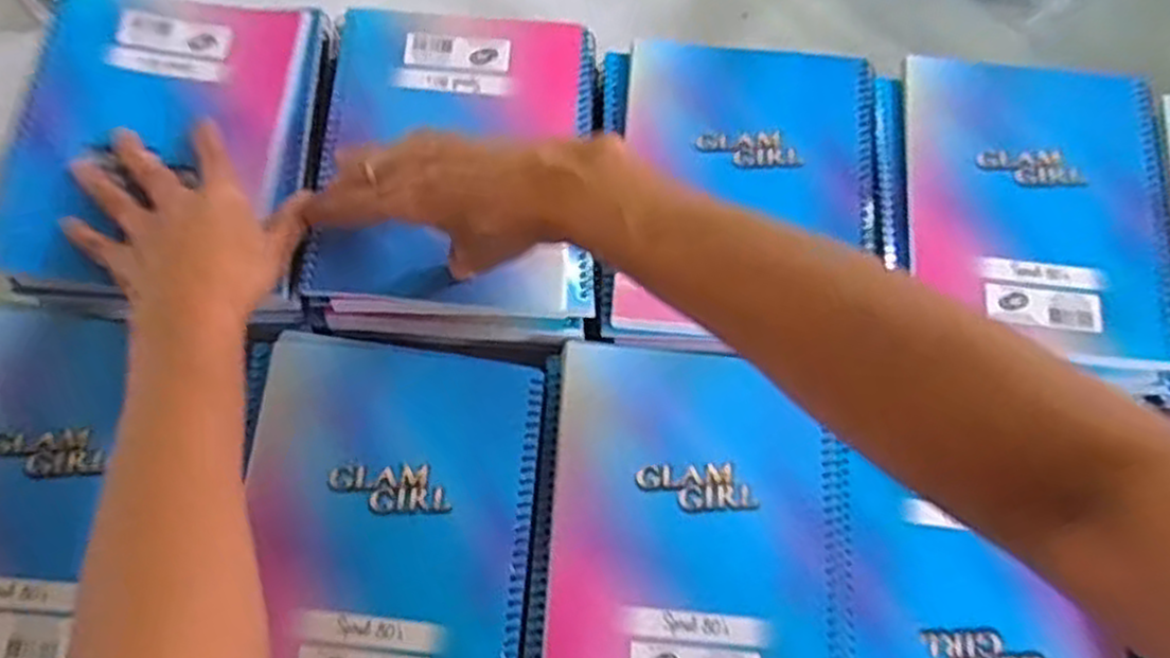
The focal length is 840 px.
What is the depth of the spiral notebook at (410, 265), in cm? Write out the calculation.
Endpoints: (444, 13), (444, 338)
Physical size ≈ 19.3 cm
Apparent size = 338 - 13 = 325 px
Depth = focal length * physical size / apparent size = 840 * 19.3 / 325 = 49.9 cm
